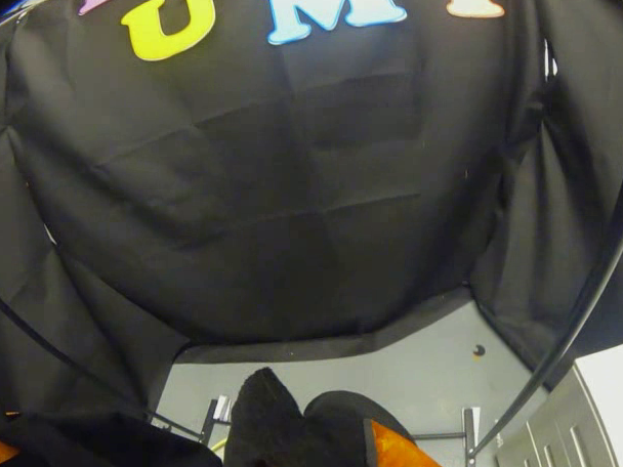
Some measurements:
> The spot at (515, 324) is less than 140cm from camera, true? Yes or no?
yes
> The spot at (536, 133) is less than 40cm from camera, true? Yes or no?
no
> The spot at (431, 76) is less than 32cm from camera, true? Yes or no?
no
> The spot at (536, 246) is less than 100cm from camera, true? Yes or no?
yes
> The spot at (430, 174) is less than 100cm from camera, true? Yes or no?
yes
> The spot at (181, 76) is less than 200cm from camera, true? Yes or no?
yes
